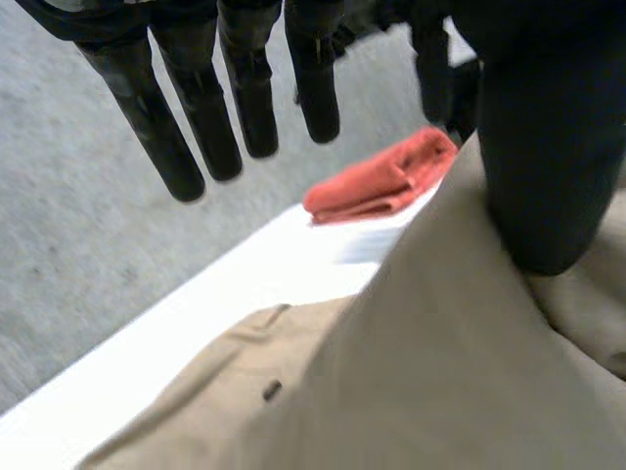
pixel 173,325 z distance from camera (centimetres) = 54
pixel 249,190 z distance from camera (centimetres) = 89
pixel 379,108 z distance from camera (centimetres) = 134
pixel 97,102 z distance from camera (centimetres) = 67
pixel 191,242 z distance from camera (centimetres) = 77
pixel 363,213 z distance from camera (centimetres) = 59
